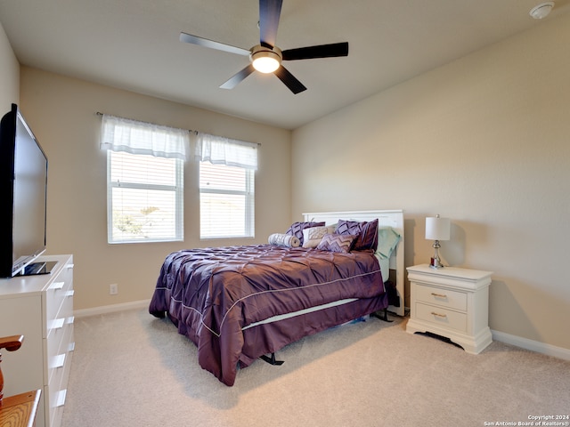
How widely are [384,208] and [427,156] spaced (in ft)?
2.65

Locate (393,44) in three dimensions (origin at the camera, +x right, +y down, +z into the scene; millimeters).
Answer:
(1028, -1612, 2604)

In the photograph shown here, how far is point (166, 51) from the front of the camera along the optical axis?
106 inches

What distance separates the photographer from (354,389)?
70.9 inches

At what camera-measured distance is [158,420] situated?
154 centimetres

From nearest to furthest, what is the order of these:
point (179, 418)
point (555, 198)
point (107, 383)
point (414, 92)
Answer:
1. point (179, 418)
2. point (107, 383)
3. point (555, 198)
4. point (414, 92)

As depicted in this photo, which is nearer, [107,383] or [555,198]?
[107,383]

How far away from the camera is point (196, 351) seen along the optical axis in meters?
2.33

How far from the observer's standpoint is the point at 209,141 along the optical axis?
4.10 meters

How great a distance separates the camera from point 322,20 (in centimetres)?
230

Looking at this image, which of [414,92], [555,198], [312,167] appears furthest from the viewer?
[312,167]

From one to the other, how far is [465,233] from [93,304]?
4203 millimetres

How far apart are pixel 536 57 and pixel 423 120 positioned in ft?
3.33

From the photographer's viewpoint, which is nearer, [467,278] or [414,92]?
[467,278]

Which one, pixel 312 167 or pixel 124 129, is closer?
pixel 124 129

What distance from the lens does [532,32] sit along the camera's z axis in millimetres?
2375

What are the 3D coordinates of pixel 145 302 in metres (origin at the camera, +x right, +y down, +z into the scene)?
(-1.82, 1.16, 3.57)

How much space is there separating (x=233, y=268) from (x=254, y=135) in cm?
313

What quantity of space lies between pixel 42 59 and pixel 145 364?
3167 mm

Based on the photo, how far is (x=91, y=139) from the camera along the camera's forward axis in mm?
3283

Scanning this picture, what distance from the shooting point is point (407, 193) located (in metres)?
3.30

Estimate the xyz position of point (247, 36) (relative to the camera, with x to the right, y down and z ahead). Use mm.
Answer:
(-343, -1609, 2482)

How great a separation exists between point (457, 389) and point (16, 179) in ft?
9.39
